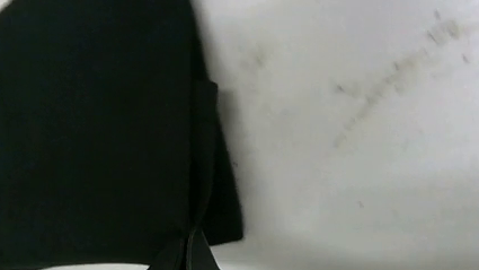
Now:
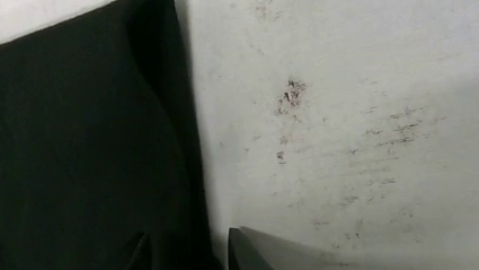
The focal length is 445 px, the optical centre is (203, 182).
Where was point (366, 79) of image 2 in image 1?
[236, 35]
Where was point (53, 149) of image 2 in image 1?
[26, 130]
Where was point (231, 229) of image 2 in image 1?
moved
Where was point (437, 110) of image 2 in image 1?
[272, 45]
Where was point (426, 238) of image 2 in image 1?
[276, 125]
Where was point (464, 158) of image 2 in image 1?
[288, 70]
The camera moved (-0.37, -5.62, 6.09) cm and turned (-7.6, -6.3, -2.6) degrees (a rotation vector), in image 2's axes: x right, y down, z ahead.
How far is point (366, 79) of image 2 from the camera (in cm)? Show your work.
Same point in image 1: (236, 35)
Lens distortion: small
With the camera's turn undone = (236, 35) rotated by (7.6, 6.3, 2.6) degrees = (298, -34)
Parallax in y = -34 - 79 = -113 px
Pixels from centre = -34 - 182 = -216 px
Depth = (focal length · move down - pixels from centre · move ahead) / parallax = (445 · (-5.62) - (-216) · 6.09) / (-113) = (-2500.9 - (-1315.44)) / (-113) = -1185.46 / (-113) = 10.5 cm
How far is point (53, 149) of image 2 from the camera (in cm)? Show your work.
Same point in image 1: (26, 130)
Lens distortion: small
With the camera's turn undone = (26, 130) rotated by (7.6, 6.3, 2.6) degrees = (81, 65)
Parallax in y = 65 - 149 = -84 px
Pixels from centre = 65 - 182 = -117 px
Depth = (focal length · move down - pixels from centre · move ahead) / parallax = (445 · (-5.62) - (-117) · 6.09) / (-84) = (-2500.9 - (-712.53)) / (-84) = -1788.37 / (-84) = 21.3 cm
